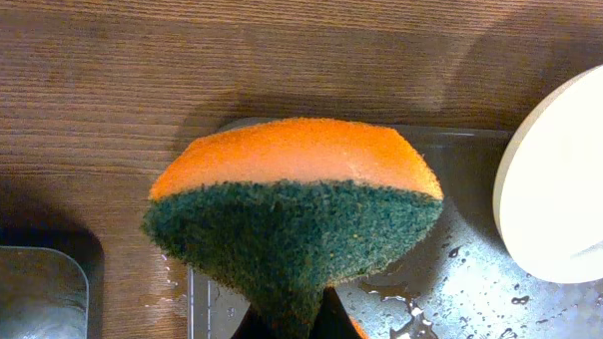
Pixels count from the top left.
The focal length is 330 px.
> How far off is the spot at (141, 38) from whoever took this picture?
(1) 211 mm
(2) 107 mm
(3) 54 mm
1
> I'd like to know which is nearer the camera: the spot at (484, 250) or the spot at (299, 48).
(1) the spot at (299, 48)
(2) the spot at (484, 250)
1
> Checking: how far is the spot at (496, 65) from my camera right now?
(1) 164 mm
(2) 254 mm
2
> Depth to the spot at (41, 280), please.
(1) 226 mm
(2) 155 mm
1
